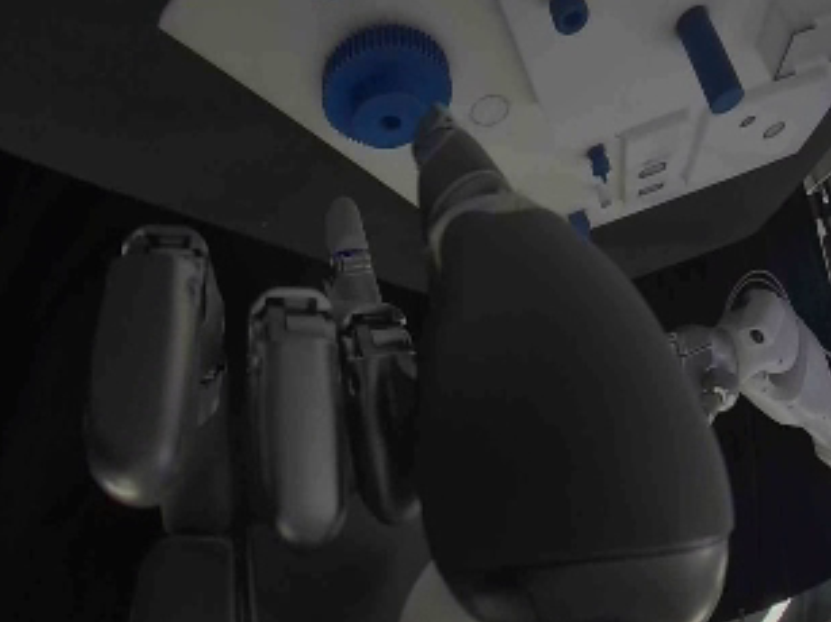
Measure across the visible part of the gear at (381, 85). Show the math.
Real span ≈ 5.3 cm
Edges: (338, 129), (428, 39)
Span in pixels = √((428 - 338)² + (129 - 39)²) = 127 px
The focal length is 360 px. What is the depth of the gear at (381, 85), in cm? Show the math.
Depth = focal length × real span / span in pixels = 360 × 5.3 / 127 = 15.0 cm
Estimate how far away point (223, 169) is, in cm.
20.3
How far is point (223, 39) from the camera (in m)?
0.124
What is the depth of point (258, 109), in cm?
17.0
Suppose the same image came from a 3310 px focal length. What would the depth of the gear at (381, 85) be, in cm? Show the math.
Depth = focal length × real span / span in pixels = 3310 × 5.3 / 127 = 138.1 cm
